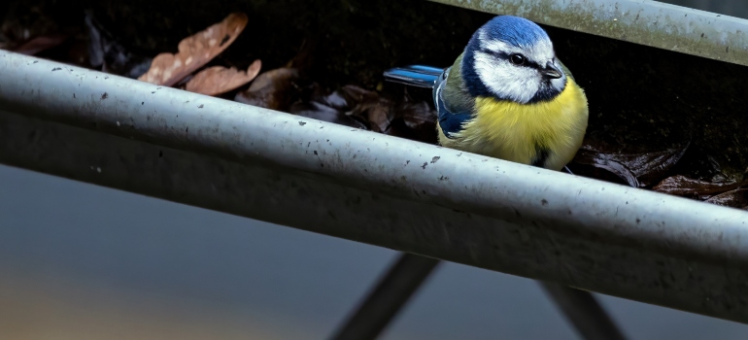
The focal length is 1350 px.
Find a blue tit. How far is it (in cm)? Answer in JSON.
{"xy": [505, 97], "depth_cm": 54.4}
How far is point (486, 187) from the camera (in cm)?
41.0
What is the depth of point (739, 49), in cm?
50.2
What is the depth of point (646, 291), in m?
0.421
